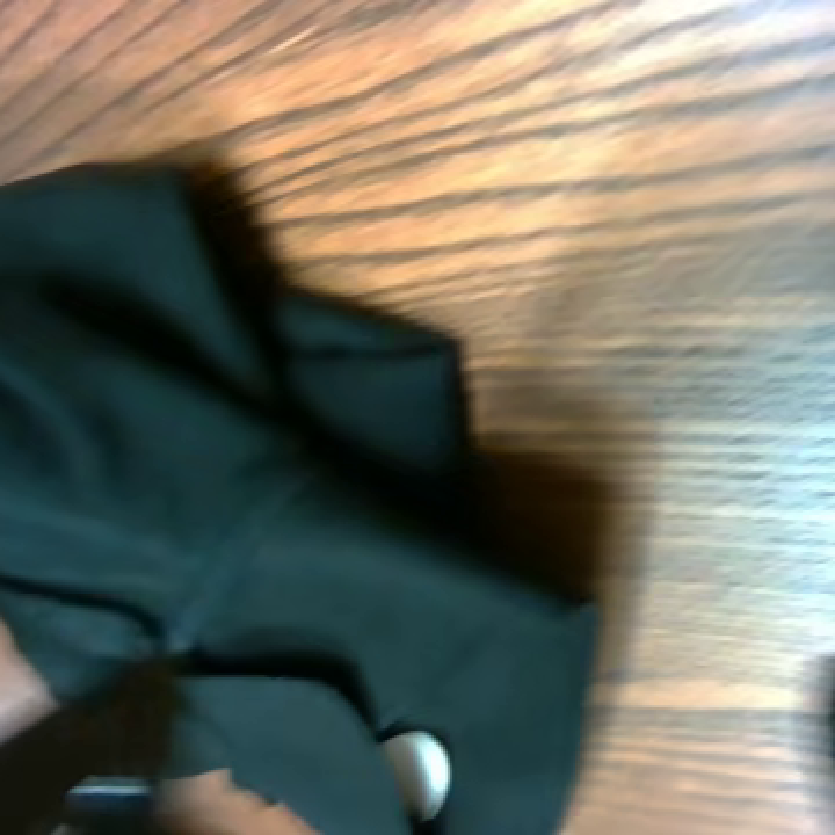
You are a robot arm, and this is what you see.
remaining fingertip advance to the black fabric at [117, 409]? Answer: around 83 mm
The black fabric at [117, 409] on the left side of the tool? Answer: yes
